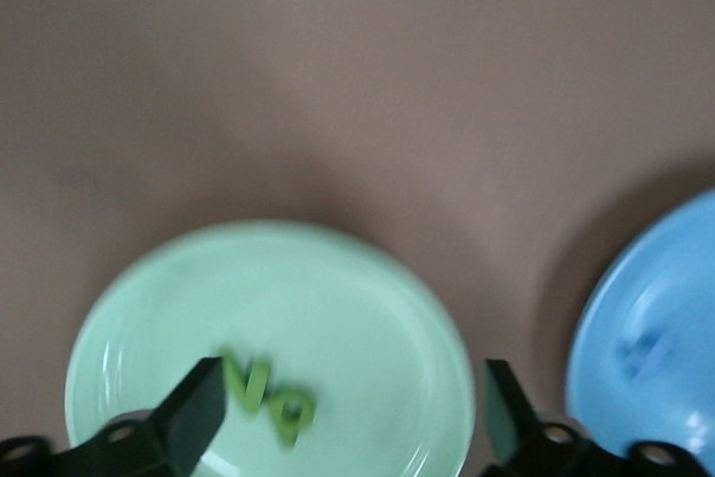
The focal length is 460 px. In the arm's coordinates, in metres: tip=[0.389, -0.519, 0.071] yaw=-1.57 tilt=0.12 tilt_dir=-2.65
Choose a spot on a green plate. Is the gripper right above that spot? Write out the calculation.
Green plate: at (348, 328)
Going straight down, the gripper lands at: (354, 309)
Offset right in the picture ≈ -0.004 m
Offset up in the picture ≈ -0.011 m
Picture right, in the arm's axes = (cos(yaw), sin(yaw)) = (cos(-1.57), sin(-1.57)) = (0.001, -1.000)
Picture up, in the arm's axes = (-sin(yaw), cos(yaw)) = (1.000, 0.001)
Move = offset right × picture right + offset up × picture up = -0.004 × (0.001, -1.000) + (-0.011) × (1.000, 0.001) = (-0.011, 0.004) m
Goal = tip + move = (0.389, -0.519) + (-0.011, 0.004) = (0.378, -0.515) m
Distance to move = √((-0.011)² + 0.004²) = 0.012 m
Lined up (within 0.02 m)? 0.012 < 0.02, so yes
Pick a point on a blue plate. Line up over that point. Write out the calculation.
Blue plate: at (664, 360)
Going straight down, the gripper lands at: (354, 309)
Offset right in the picture ≈ 0.166 m
Offset up in the picture ≈ -0.036 m
Picture right, in the arm's axes = (cos(yaw), sin(yaw)) = (cos(-1.57), sin(-1.57)) = (0.001, -1.000)
Picture up, in the arm's axes = (-sin(yaw), cos(yaw)) = (1.000, 0.001)
Move = offset right × picture right + offset up × picture up = 0.166 × (0.001, -1.000) + (-0.036) × (1.000, 0.001) = (-0.036, -0.166) m
Goal = tip + move = (0.389, -0.519) + (-0.036, -0.166) = (0.353, -0.685) m
Distance to move = √((-0.036)² + (-0.166)²) = 0.170 m
Lined up already (within 0.02 m)? 0.170 ≥ 0.02, so no
